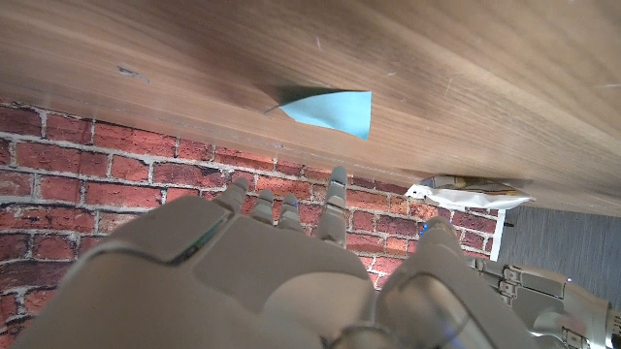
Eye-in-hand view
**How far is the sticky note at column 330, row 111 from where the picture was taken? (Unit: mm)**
About 169 millimetres.

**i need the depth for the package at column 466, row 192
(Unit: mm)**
About 353 millimetres.

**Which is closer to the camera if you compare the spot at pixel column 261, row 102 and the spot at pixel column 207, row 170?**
The spot at pixel column 261, row 102.

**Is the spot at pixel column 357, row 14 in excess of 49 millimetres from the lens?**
Yes.

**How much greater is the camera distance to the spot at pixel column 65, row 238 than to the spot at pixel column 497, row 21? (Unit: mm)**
About 496 millimetres.

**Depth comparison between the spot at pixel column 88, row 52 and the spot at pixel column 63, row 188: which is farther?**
The spot at pixel column 63, row 188.

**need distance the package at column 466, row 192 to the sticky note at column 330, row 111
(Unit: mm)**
About 306 millimetres.

